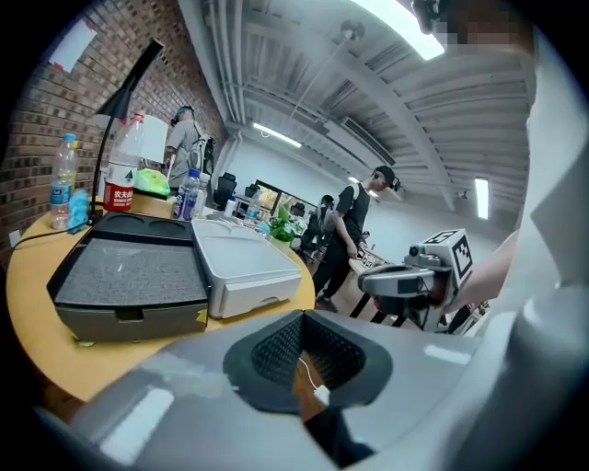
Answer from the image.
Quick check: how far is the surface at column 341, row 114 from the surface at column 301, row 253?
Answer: 289 centimeters
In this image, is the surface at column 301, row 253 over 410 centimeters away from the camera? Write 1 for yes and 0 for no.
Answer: 0
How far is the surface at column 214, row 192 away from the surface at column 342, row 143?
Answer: 312 centimeters
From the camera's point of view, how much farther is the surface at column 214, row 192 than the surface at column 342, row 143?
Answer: 54 centimeters
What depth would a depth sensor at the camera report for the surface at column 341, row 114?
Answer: 198 centimeters
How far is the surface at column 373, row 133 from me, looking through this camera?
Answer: 211 centimeters
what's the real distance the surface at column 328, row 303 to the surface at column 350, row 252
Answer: 83 centimeters
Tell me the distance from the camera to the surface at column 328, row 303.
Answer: 165 centimeters
